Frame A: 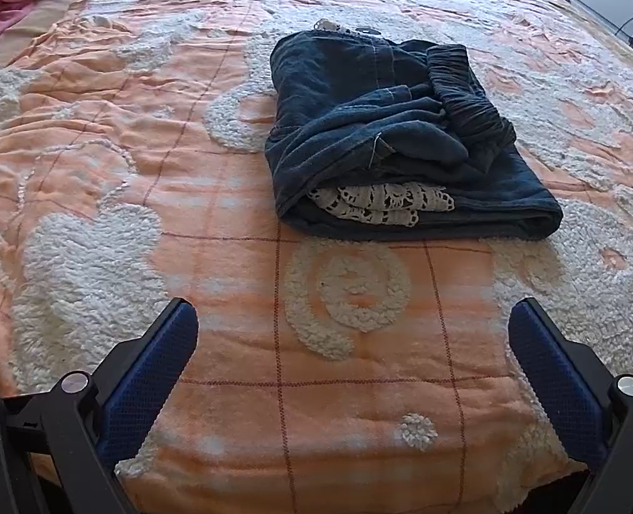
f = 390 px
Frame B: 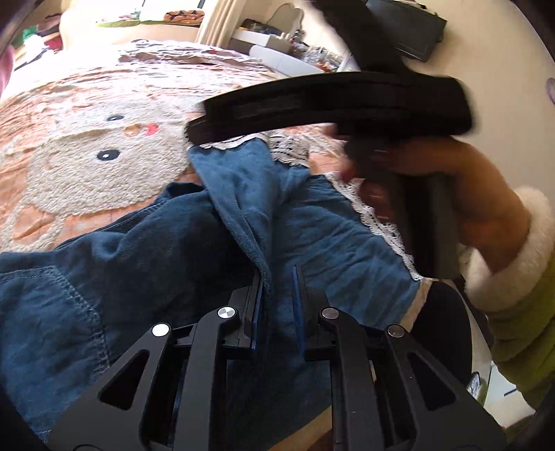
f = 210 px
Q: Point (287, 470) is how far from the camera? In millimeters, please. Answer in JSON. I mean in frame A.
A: {"value_mm": 149}
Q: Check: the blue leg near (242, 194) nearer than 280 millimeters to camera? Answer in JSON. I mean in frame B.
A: {"value": true}
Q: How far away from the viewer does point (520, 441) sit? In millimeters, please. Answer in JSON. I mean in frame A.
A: {"value_mm": 160}
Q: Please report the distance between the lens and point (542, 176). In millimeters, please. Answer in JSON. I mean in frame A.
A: {"value_mm": 263}
